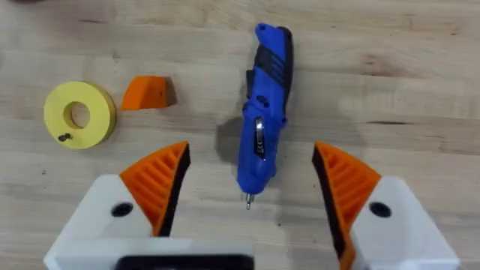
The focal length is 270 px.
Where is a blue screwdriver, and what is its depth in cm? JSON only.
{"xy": [264, 112], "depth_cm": 32.1}
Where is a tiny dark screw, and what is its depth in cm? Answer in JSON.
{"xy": [64, 138], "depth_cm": 35.8}
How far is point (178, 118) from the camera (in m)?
0.371
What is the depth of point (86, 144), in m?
0.364
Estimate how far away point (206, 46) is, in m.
0.361
